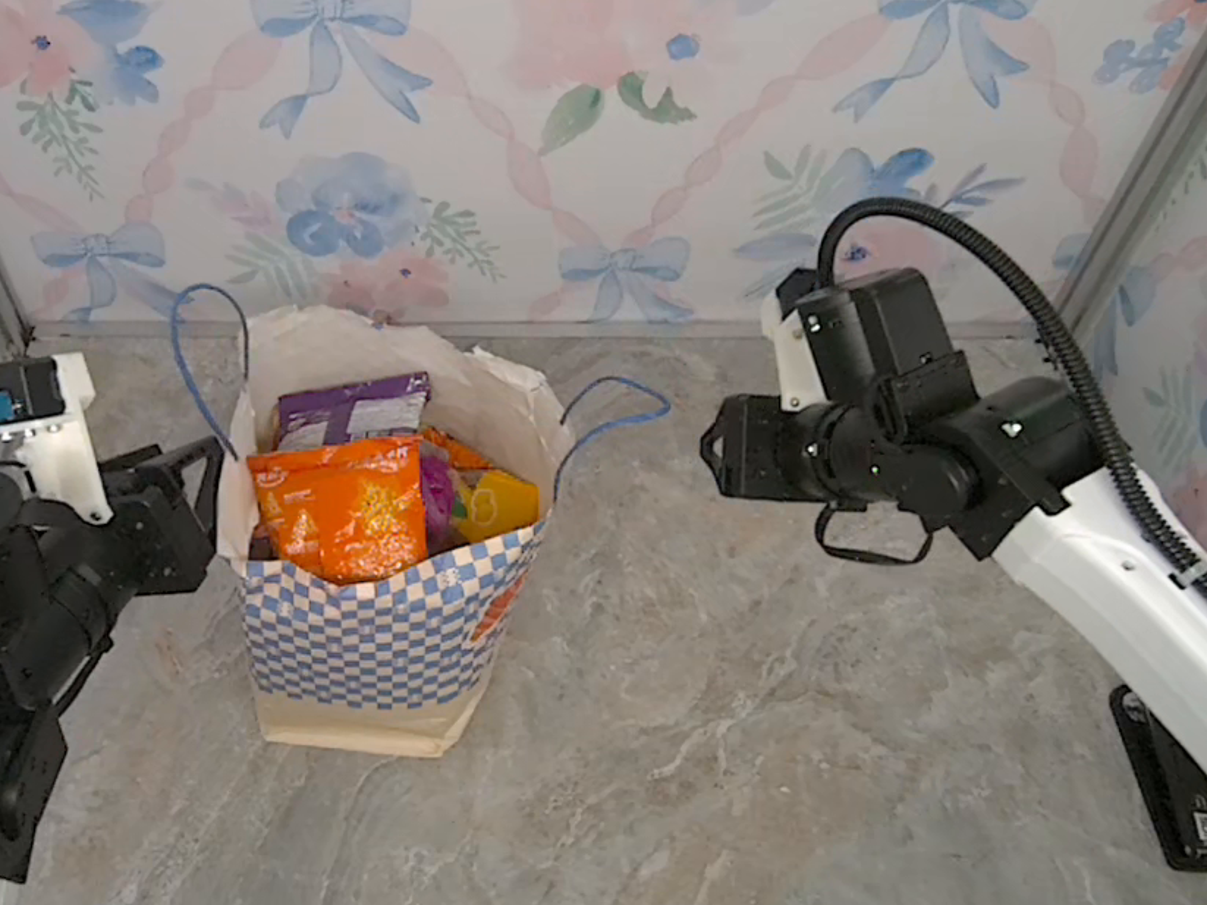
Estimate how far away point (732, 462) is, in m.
0.70
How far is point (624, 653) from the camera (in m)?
0.98
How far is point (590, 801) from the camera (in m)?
0.90
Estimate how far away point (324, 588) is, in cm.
72.3
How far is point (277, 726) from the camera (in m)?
0.92
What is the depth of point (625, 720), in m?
0.94
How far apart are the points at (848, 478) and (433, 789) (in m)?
0.46
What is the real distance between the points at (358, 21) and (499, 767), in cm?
67.0
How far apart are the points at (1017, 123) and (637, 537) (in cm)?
54.7
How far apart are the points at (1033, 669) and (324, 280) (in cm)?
80.3
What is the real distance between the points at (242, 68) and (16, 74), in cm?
21.2
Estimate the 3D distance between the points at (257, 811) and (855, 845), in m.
0.48
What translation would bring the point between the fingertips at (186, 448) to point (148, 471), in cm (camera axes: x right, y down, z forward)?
0.2, 1.2, -8.4
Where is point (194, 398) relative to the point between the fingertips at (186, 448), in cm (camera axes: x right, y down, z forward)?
-1.7, -3.4, 8.2
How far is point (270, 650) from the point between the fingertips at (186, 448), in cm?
19.2
